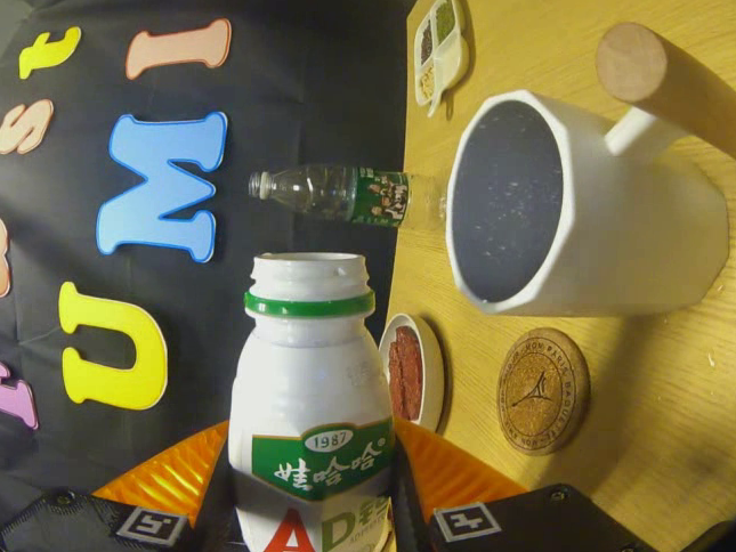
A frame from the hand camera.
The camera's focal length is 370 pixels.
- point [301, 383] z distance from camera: 3.8 in.
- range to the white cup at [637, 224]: 3.9 in.
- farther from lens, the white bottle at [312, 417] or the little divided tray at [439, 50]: The little divided tray.
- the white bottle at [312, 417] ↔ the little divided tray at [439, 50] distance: 23.4 in.
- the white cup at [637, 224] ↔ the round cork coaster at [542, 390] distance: 6.5 in.
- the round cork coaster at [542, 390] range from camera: 8.7 in.
